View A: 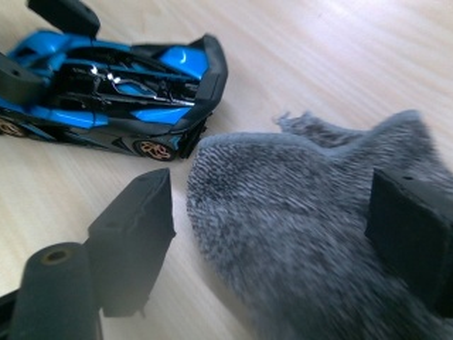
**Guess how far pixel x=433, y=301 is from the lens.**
roughly 0.070 m

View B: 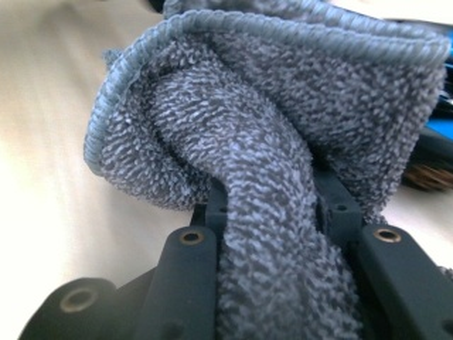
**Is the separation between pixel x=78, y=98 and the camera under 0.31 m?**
yes

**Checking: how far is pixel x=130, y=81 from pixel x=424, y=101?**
roughly 0.072 m

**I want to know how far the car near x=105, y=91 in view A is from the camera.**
roughly 0.164 m

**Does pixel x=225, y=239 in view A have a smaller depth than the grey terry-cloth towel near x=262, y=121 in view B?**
no

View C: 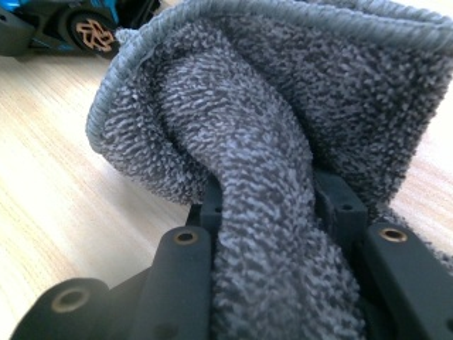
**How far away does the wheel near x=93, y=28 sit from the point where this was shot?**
roughly 0.148 m

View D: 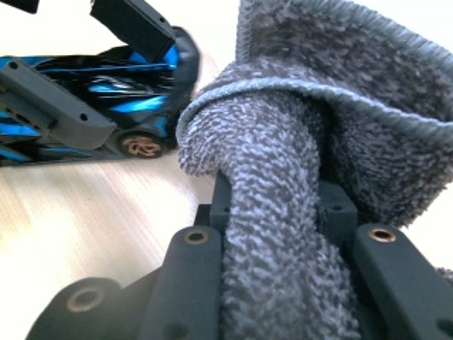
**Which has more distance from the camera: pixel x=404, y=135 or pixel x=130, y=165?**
pixel x=130, y=165

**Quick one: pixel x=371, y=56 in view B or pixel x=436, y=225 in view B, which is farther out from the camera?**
pixel x=436, y=225 in view B

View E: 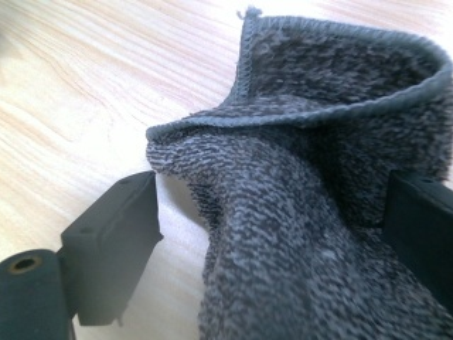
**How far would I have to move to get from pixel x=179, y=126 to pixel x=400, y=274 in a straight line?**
roughly 0.084 m

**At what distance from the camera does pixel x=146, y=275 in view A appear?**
roughly 0.081 m

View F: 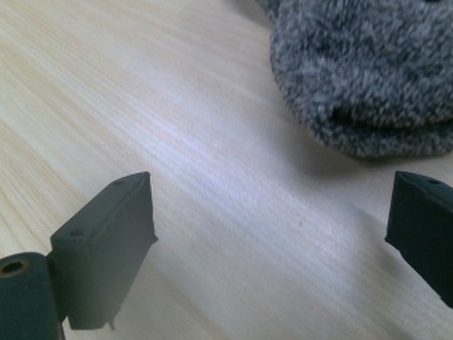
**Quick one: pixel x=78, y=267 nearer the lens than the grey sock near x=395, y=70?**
yes

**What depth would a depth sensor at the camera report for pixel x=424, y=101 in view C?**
roughly 0.067 m

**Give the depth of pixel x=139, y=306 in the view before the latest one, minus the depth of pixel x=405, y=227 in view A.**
0.044 m

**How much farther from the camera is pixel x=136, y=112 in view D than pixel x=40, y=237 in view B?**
0.021 m

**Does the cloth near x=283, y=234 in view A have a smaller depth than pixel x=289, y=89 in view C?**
no

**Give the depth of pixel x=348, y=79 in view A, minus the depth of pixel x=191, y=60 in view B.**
0.114 m

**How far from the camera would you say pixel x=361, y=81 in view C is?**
roughly 0.071 m

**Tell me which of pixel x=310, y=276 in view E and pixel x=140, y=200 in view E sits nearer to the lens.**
pixel x=310, y=276 in view E

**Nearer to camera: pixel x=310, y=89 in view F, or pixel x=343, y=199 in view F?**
pixel x=310, y=89 in view F

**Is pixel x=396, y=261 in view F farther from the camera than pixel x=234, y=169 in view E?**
yes

